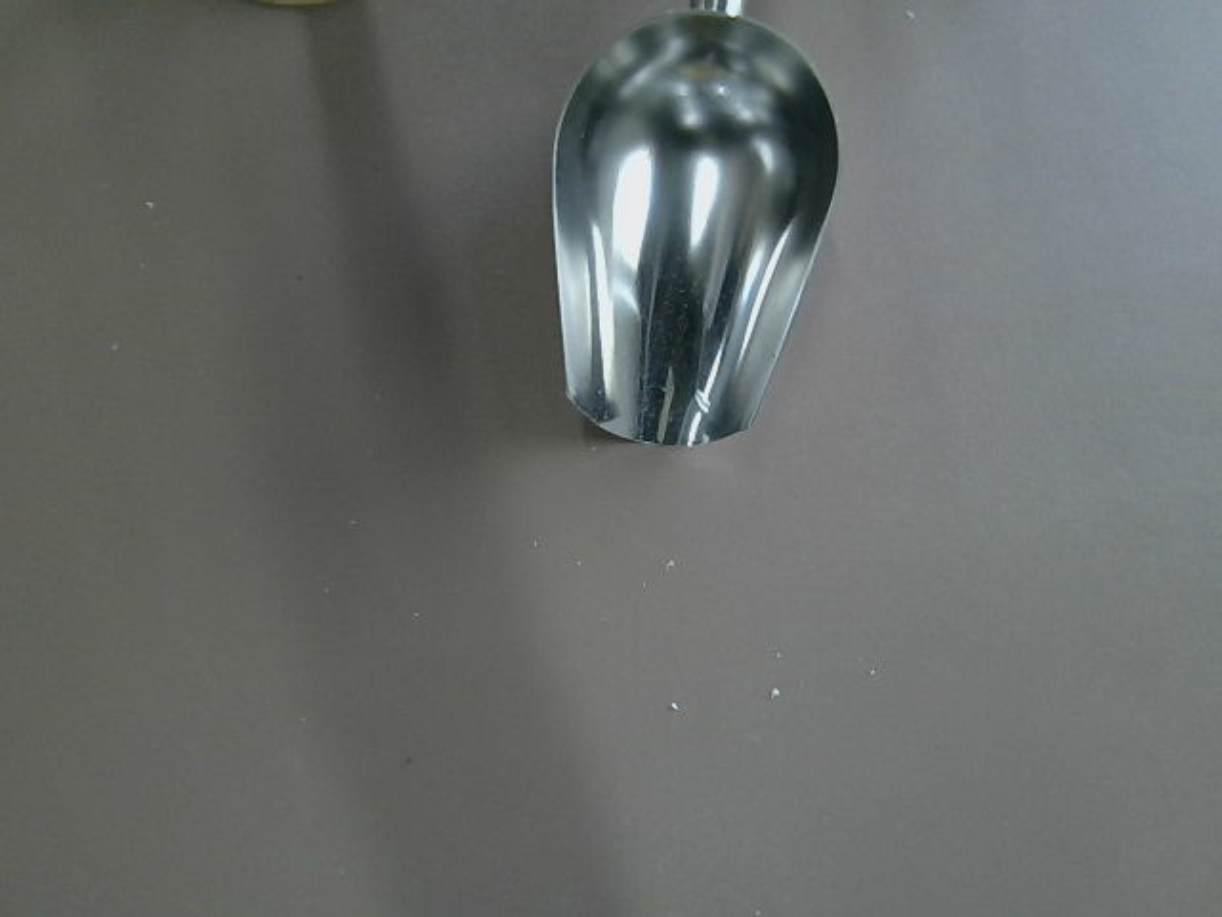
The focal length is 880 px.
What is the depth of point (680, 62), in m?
0.30
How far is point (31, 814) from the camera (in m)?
0.35
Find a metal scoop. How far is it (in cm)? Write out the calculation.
Position in the image: (694, 176)
Edge pixels: (554, 222), (823, 222)
Apparent span = 823 - 554 = 269 px
True span: about 9.3 cm
Depth = focal length * true span / apparent span = 880 * 9.3 / 269 = 30.4 cm
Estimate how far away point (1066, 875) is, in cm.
34.0
